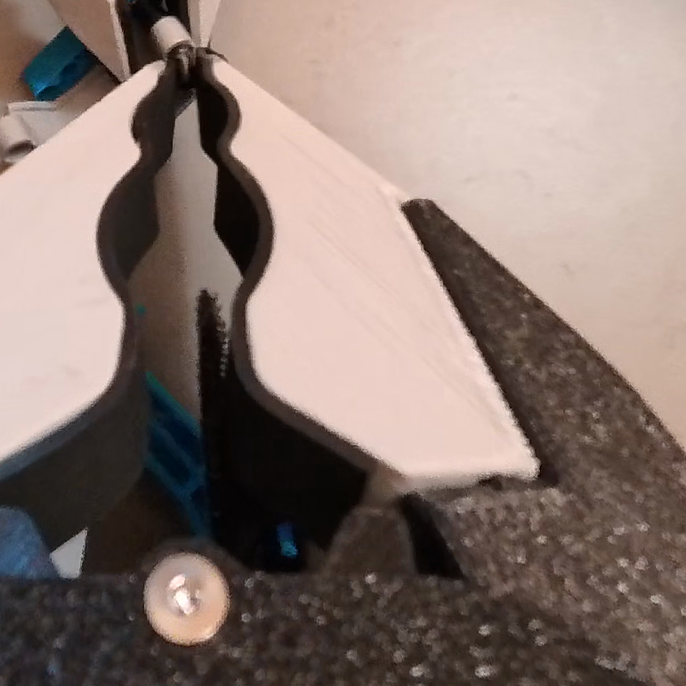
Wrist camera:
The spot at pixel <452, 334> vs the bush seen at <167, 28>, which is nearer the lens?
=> That would be the spot at pixel <452, 334>.
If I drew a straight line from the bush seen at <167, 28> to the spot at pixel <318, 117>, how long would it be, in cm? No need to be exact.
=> I get 5 centimetres.
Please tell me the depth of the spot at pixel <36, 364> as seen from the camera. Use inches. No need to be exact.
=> It's 3 inches away.
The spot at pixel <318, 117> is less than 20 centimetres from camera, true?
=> yes
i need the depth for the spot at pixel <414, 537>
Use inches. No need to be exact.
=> Maybe 3 inches.
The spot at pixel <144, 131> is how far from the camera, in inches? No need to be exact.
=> Maybe 4 inches.
